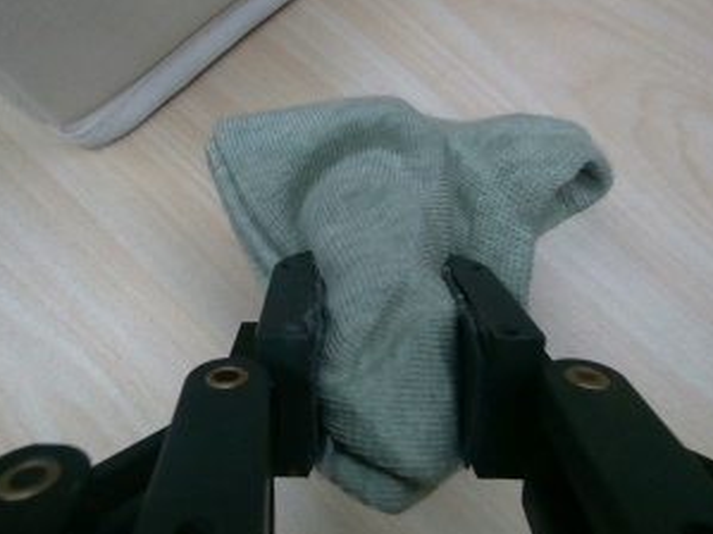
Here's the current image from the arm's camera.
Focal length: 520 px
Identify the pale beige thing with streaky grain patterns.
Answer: A light wood-look surface
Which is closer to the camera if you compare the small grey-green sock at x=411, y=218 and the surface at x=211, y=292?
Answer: the small grey-green sock at x=411, y=218
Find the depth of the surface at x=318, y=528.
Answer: approx. 5.4 inches
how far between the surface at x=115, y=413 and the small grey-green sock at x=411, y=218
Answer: approx. 4.1 inches
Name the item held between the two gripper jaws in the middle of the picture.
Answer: A grey-green sock
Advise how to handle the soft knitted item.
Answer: Grip it gently but firmly through its bunched folds, and avoid snagging or stretching the knit.
